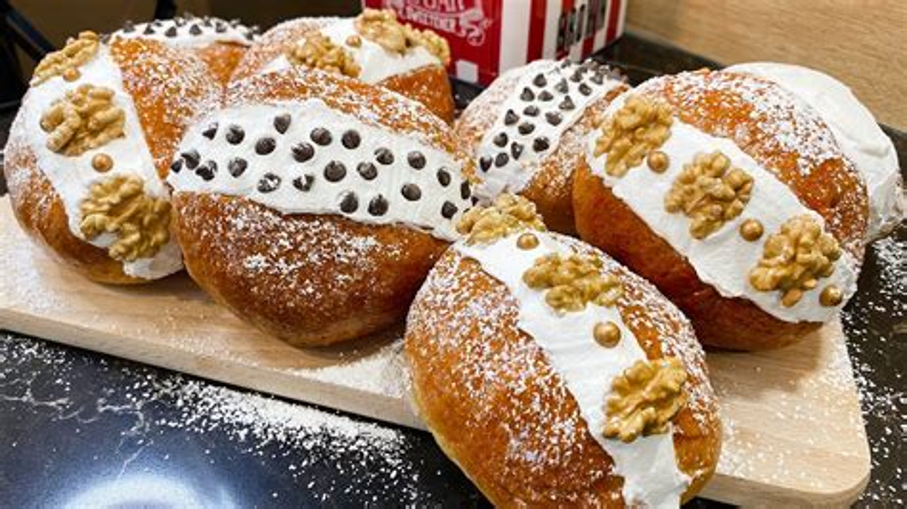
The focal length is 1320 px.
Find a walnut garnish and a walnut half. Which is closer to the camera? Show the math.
Walnut garnish: at (573, 282), depth: about 37.8 cm
Walnut half: at (127, 217), depth: about 43.2 cm
Depths: 37.8 < 43.2
Closer to the camera: walnut garnish
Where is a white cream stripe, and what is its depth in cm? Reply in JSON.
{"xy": [726, 242], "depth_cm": 39.5}
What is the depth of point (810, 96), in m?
0.415
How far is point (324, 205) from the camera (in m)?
0.403
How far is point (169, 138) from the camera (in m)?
0.440
